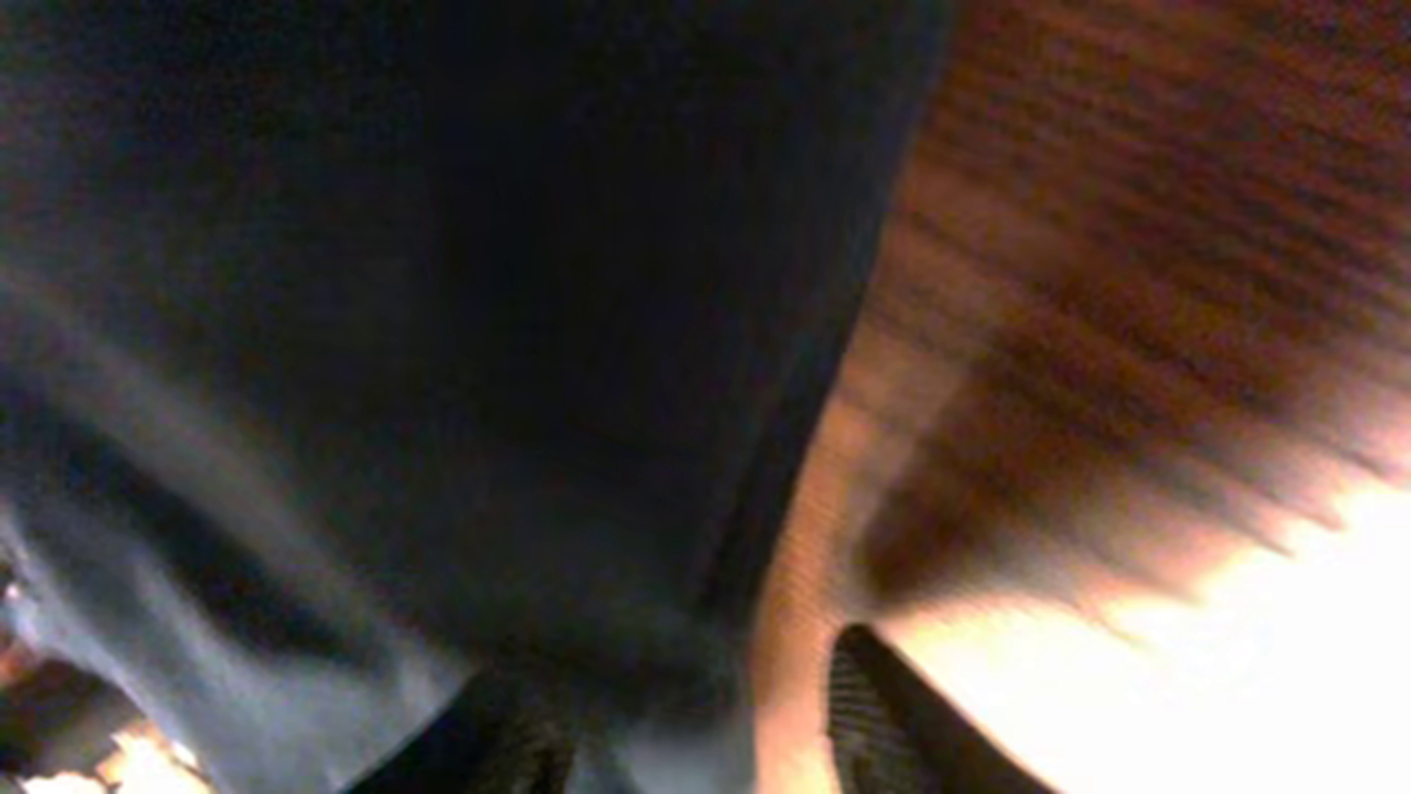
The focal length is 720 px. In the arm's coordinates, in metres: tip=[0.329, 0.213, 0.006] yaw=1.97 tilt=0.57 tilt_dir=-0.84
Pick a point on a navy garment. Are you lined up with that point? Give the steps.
Navy garment: at (437, 252)
Spot straight below the gripper: (732, 609)
Gap right in the picture ≈ -0.033 m
Gap up in the picture ≈ 0.050 m
Picture right, in the arm's axes = (cos(yaw), sin(yaw)) = (cos(1.97), sin(1.97)) = (-0.389, 0.921)
Picture up, in the arm's axes = (-sin(yaw), cos(yaw)) = (-0.921, -0.389)
Move = gap right · picture right + gap up · picture up = -0.033 · (-0.389, 0.921) + 0.050 · (-0.921, -0.389) = (-0.033, -0.050) m
Target = tip + move = (0.329, 0.213) + (-0.033, -0.050) = (0.296, 0.163) m
Length of the move = √((-0.033)² + (-0.050)²) = 0.060 m
Lined up (within 0.02 m)? 0.060 ≥ 0.02, so no
